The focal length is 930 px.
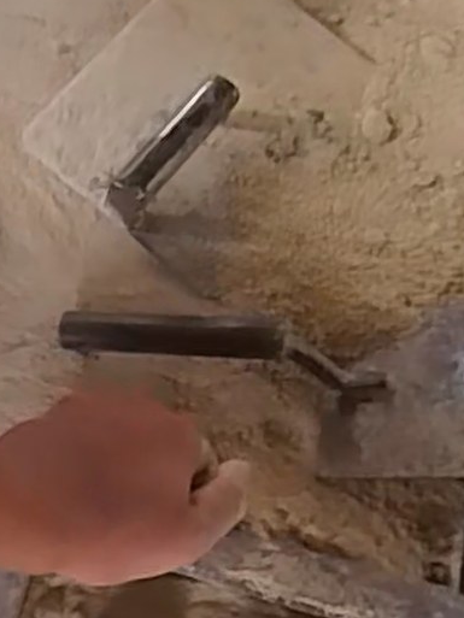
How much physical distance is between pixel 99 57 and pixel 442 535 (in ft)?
1.20

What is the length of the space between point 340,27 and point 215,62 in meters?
0.10

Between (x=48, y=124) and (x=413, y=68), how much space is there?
0.829ft

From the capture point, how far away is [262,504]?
0.54 meters

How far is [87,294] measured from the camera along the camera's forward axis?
1.924 feet

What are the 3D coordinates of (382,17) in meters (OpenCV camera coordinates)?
(0.107, -0.209, 0.661)

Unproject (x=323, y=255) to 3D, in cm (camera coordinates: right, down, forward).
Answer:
(5.8, -3.5, 60.6)

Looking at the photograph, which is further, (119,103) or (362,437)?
(119,103)

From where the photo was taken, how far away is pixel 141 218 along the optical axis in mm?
596

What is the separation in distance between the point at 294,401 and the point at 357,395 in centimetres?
4.2

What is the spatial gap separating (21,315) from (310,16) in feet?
0.96

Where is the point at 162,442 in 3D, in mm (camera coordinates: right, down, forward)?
(-32, 59, 426)

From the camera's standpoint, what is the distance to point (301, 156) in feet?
2.08

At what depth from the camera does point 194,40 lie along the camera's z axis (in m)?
0.62

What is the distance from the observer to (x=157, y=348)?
559 millimetres

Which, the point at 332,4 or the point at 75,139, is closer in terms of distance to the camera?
the point at 75,139

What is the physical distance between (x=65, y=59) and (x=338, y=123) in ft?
0.64

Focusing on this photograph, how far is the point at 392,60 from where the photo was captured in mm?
647

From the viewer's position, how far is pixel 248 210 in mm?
614

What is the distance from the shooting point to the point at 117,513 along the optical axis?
1.289 ft
